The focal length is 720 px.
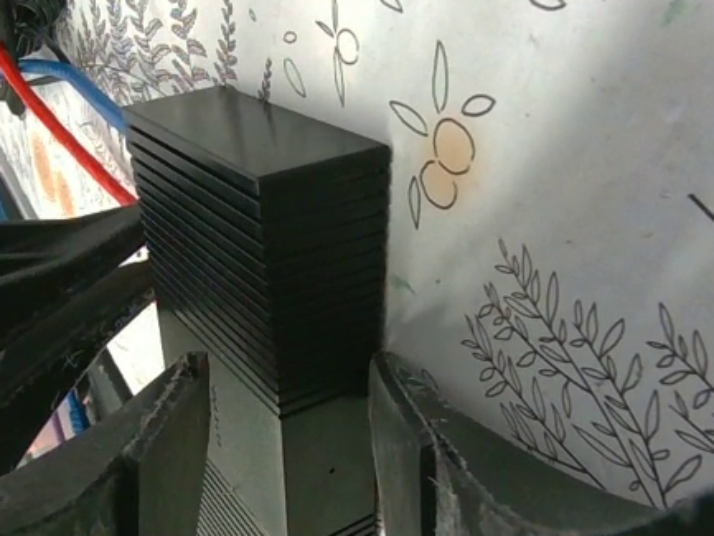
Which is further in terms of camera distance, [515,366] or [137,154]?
[137,154]

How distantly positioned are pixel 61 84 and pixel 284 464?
0.230 metres

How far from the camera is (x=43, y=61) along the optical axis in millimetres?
304

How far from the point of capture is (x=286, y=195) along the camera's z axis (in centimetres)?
12.2

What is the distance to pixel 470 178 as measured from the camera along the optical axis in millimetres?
118

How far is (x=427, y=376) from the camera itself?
0.142 meters

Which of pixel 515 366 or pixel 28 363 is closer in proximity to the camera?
pixel 515 366

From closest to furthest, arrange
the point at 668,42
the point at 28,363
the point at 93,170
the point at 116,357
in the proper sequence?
1. the point at 668,42
2. the point at 28,363
3. the point at 93,170
4. the point at 116,357

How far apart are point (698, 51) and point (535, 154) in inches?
1.05

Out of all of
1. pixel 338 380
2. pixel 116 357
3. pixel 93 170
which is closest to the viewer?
pixel 338 380

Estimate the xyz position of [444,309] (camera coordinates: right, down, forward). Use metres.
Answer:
(0.016, 0.008, 0.132)

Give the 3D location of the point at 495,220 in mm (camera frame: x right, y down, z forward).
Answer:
(22, -8, 115)

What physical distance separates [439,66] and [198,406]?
0.072m

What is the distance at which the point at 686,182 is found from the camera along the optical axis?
0.089 metres

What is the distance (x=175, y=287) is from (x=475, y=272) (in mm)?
77

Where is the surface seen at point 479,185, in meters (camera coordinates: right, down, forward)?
(0.019, -0.013, 0.117)

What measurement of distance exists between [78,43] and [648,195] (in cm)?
24.0

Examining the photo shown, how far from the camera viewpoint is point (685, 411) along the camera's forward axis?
0.319 ft

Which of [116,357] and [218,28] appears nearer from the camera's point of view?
[218,28]

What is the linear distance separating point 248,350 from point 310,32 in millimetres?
65

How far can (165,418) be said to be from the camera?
10.0 centimetres

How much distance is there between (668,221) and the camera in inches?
3.61

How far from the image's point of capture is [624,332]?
10.2cm
